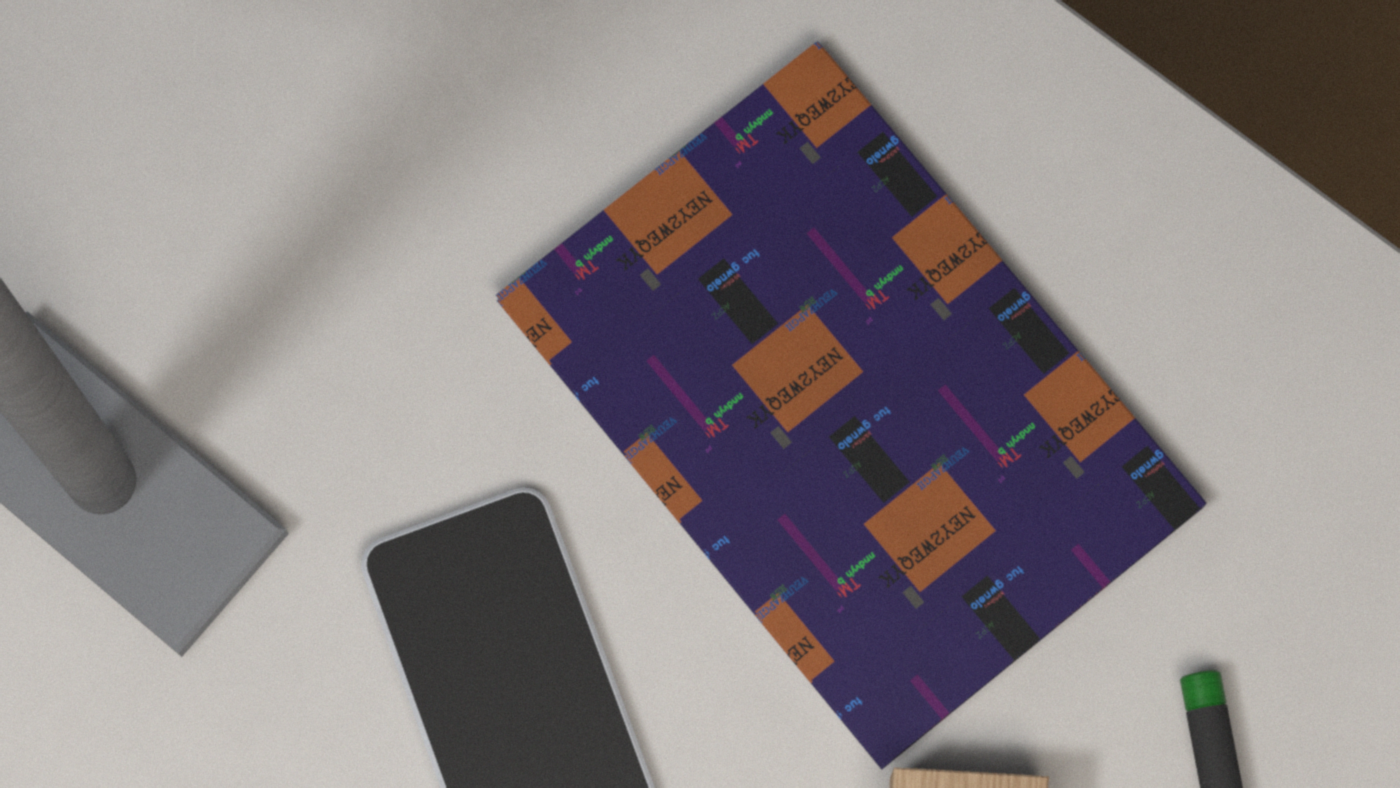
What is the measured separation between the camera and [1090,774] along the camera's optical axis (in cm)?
170.2

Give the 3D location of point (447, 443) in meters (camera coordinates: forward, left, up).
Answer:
(1.725, 0.093, -0.018)

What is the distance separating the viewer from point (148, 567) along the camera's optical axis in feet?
5.581

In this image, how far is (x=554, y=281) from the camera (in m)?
1.724

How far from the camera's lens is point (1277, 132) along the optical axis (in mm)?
2687

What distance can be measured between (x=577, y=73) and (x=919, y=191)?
137 mm

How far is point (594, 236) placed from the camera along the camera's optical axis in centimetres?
172.8

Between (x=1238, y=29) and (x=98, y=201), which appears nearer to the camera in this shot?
(x=98, y=201)

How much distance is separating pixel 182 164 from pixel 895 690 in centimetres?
33.1

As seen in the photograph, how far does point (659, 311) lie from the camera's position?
1.722m

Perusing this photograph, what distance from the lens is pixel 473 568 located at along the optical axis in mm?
1708

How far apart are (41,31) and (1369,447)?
52.0 centimetres

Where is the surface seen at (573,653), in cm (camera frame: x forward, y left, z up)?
(170.2, 4.6, -9.5)

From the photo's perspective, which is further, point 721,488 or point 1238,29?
point 1238,29

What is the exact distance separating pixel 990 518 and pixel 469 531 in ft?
0.626

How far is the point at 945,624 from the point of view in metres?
1.701

